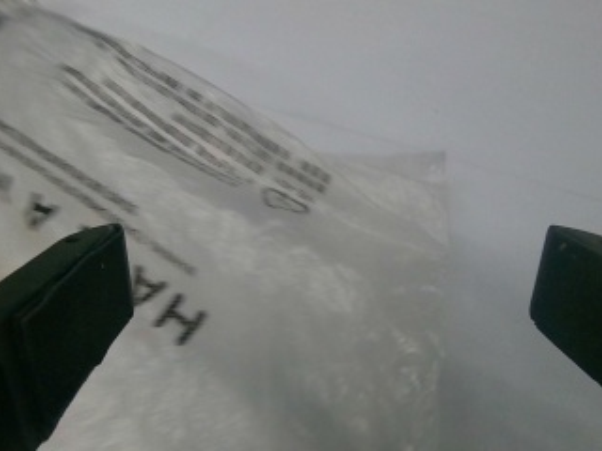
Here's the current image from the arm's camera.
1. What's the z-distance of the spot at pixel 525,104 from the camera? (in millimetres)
The spot at pixel 525,104 sits about 181 mm away.
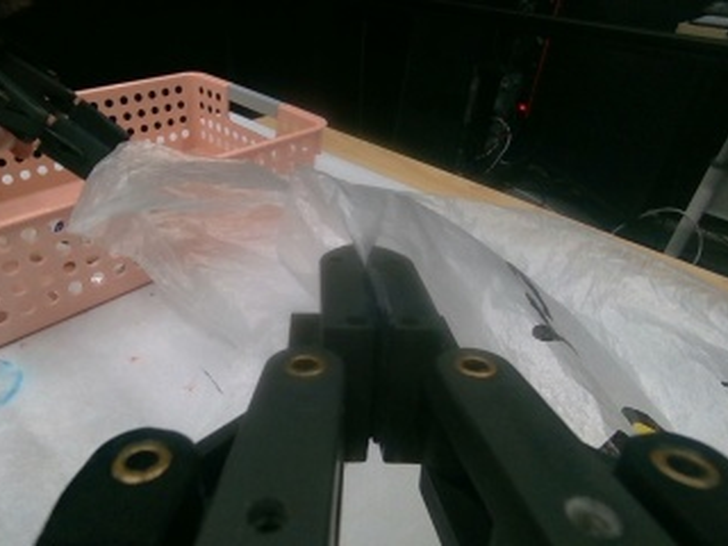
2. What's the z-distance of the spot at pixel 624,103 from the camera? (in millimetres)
The spot at pixel 624,103 sits about 1604 mm away.
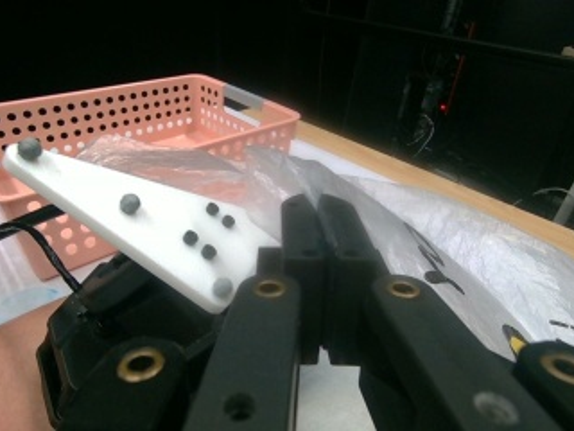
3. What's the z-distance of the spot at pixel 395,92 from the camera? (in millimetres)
The spot at pixel 395,92 sits about 1605 mm away.
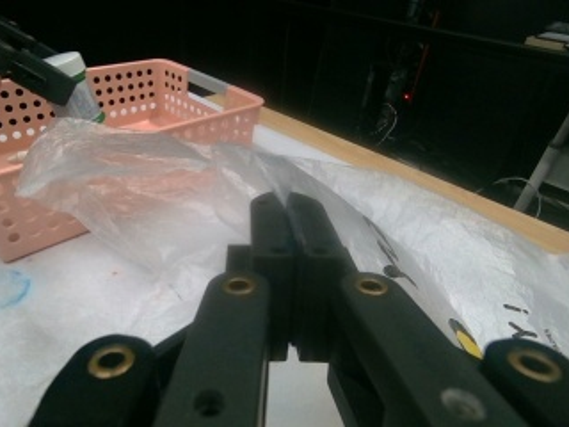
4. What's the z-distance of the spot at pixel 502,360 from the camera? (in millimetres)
The spot at pixel 502,360 sits about 59 mm away.
